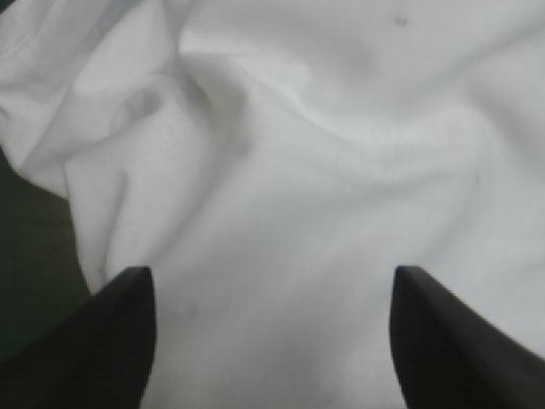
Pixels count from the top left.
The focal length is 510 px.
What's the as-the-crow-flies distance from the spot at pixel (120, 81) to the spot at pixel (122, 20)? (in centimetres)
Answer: 2.6 centimetres
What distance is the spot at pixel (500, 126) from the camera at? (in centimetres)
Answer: 21.2 centimetres
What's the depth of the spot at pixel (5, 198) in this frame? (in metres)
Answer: 0.234 metres
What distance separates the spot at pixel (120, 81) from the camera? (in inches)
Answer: 8.3 inches
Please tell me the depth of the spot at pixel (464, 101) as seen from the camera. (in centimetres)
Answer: 20.3 centimetres
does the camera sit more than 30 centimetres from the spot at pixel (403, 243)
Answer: no
